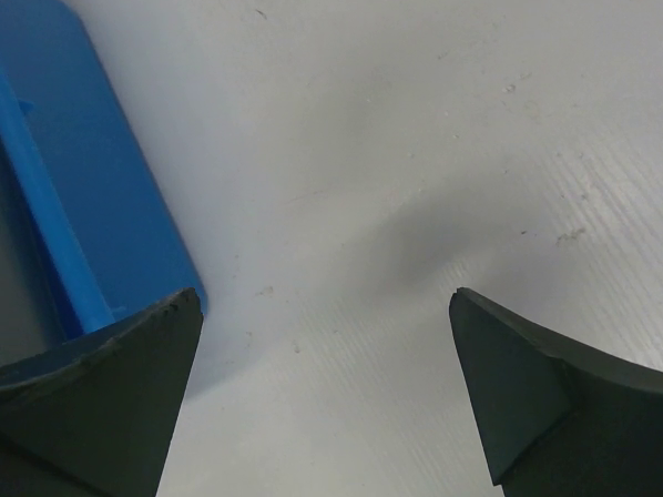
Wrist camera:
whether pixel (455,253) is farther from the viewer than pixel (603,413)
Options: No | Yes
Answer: Yes
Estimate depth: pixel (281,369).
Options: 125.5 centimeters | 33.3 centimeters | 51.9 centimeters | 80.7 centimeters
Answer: 33.3 centimeters
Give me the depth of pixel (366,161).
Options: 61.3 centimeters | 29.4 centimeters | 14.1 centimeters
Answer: 29.4 centimeters
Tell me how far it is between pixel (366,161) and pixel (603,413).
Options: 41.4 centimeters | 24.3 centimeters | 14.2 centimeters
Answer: 24.3 centimeters
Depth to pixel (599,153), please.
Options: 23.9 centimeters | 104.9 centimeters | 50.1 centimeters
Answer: 23.9 centimeters
